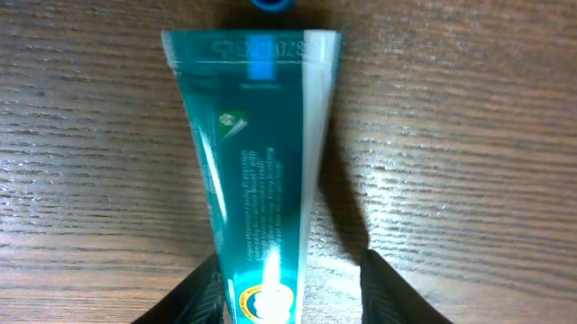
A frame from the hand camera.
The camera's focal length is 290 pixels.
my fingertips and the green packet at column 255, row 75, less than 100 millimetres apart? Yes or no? Yes
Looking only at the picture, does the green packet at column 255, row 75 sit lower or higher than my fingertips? Higher
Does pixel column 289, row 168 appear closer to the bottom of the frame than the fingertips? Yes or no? No
